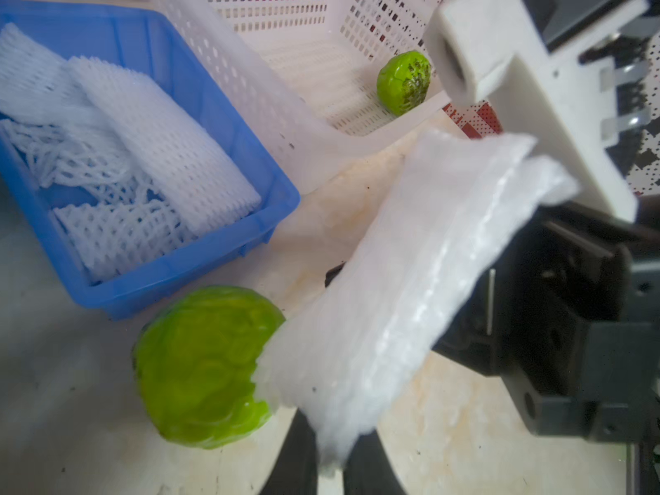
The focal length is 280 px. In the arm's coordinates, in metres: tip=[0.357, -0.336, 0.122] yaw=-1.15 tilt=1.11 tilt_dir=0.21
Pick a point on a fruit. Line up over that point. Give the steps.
Fruit: at (196, 351)
Spot straight below the gripper: (329, 402)
Gap right in the image ~ -0.047 m
Gap up in the image ~ 0.021 m
Image right, in the arm's axes = (cos(yaw), sin(yaw)) = (cos(-1.15), sin(-1.15)) = (0.408, -0.913)
Image up, in the arm's axes = (-sin(yaw), cos(yaw)) = (0.913, 0.408)
Move = gap right * image right + gap up * image up = -0.047 * (0.408, -0.913) + 0.021 * (0.913, 0.408) = (0.000, 0.051) m
Goal = tip + move = (0.357, -0.336) + (0.000, 0.051) = (0.357, -0.285) m
Length of the move = sqrt(0.000**2 + 0.051**2) = 0.051 m
Lined up to begin with (within 0.02 m)? 0.051 >= 0.02, so no
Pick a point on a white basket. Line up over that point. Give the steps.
White basket: at (326, 69)
Spot straight below the gripper: (329, 402)
Gap right in the image ~ 0.031 m
Gap up in the image ~ 0.401 m
Image right, in the arm's axes = (cos(yaw), sin(yaw)) = (cos(-1.15), sin(-1.15)) = (0.408, -0.913)
Image up, in the arm's axes = (-sin(yaw), cos(yaw)) = (0.913, 0.408)
Move = gap right * image right + gap up * image up = 0.031 * (0.408, -0.913) + 0.401 * (0.913, 0.408) = (0.379, 0.135) m
Goal = tip + move = (0.357, -0.336) + (0.379, 0.135) = (0.736, -0.201) m
Length of the move = sqrt(0.379**2 + 0.135**2) = 0.402 m
Lined up to begin with (within 0.02 m)? 0.402 >= 0.02, so no
